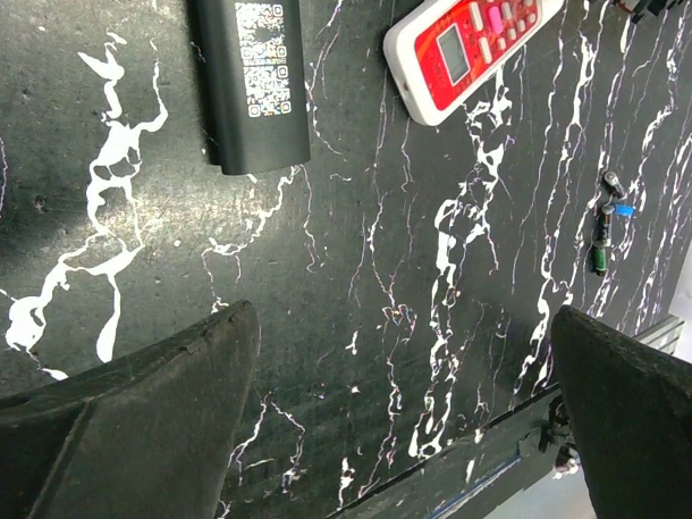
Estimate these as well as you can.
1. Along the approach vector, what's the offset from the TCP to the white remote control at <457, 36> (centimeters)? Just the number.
16.0
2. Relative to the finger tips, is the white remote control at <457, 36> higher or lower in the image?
Higher.
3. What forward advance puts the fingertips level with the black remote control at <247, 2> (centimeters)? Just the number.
10.0
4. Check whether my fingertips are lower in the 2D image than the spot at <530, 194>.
Yes.
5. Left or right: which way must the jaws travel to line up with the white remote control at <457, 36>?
right
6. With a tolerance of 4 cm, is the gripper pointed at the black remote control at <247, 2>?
No.
